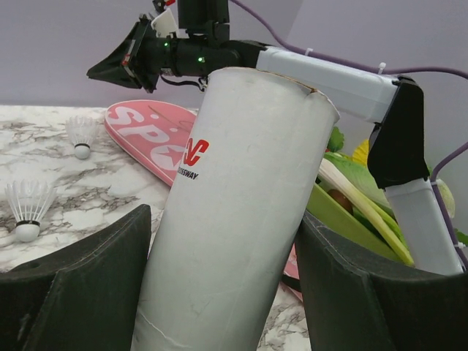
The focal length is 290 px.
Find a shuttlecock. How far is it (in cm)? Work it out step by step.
Location: (30, 197)
Edge pixels: (27, 181), (40, 230)
Size in pixels = sqrt((40 - 27)^2 + (230 - 181)^2) = 51 px
True size: about 7.1 cm
Depth = focal length * true size / size in pixels = 290 * 7.1 / 51 = 40.4 cm
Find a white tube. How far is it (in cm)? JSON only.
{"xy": [239, 195], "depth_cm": 10.5}
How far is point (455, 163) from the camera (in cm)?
66.8
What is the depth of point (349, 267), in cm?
7.9
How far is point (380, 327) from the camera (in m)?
0.063
